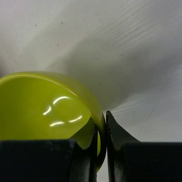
1. Which is nearer to us in this shot, the point at <125, 75> or the point at <118, 127>?
The point at <118, 127>
2. Measure how far the point at <128, 108> and the green bowl @ <36, 110> are from each other.
10.2 cm
3. Please tell me the depth of the point at <11, 137> as seen from the camera.
15.6 cm
4. Tell me the distance between the camera and the point at <167, 46>.
12.5 cm
5. Need depth of the green bowl @ <36, 110> from the camera.
16.9 cm
6. Depth estimate for the point at <73, 80>, please.
12.5 cm
7. Range to the point at <128, 108>?
16.8 cm
8. What's the length of the vector from the point at <117, 89> to the point at <73, 80>?
5.9 cm
